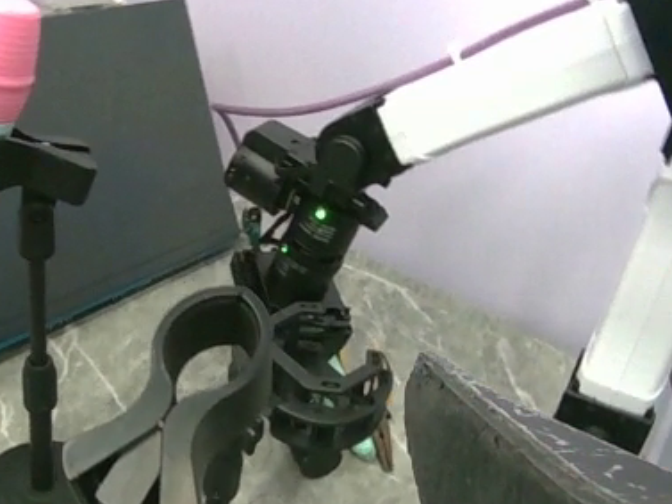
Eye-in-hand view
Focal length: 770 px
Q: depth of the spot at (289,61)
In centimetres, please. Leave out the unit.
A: 99.8
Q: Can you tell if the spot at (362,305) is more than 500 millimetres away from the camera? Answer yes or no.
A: Yes.
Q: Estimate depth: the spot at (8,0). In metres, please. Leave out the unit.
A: 0.367
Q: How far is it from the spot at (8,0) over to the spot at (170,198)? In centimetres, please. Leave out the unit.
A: 49.1
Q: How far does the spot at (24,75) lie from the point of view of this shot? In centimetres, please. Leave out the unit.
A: 38.0
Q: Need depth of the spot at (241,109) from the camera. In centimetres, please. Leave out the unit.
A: 102.9
